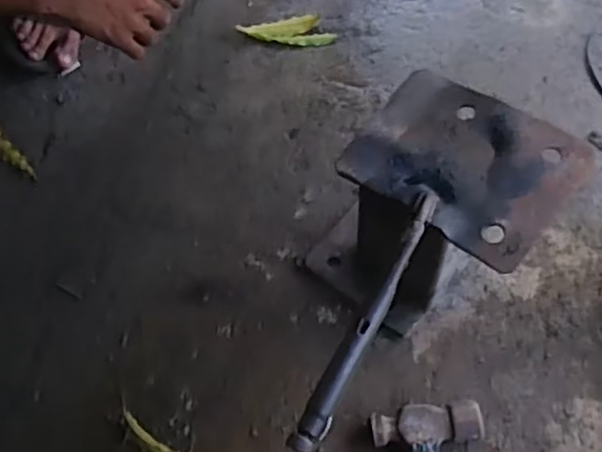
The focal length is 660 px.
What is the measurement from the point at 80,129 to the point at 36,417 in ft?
1.211

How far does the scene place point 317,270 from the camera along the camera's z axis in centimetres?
74.0

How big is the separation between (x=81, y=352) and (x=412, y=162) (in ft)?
1.326

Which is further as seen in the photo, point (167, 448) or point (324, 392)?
point (167, 448)

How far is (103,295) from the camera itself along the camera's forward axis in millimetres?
731

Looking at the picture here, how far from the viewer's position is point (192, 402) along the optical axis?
67.6 centimetres

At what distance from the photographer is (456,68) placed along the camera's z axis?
2.917 ft

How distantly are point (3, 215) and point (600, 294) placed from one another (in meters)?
0.685

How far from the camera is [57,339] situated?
0.706 m

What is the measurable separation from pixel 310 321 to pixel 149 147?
0.308 meters

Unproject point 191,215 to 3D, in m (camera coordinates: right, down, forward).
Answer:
(-0.130, -0.012, 0.782)

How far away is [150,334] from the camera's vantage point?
0.710 metres

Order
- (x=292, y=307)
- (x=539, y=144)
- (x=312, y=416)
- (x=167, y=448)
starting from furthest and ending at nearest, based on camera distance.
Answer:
(x=292, y=307), (x=167, y=448), (x=539, y=144), (x=312, y=416)

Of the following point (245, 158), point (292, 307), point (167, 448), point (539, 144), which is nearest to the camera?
point (539, 144)

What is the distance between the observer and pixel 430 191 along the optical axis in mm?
517

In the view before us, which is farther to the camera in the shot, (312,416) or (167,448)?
(167,448)

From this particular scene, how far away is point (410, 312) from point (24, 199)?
0.476 metres

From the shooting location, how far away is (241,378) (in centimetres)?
69.1

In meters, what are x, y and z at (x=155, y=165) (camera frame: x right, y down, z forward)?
(-0.181, -0.075, 0.819)

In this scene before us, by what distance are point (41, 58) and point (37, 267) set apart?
0.310 meters

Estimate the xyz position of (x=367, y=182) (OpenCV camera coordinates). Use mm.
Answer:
(53, -34, 529)

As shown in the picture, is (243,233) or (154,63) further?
(154,63)

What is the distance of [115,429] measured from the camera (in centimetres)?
65.8
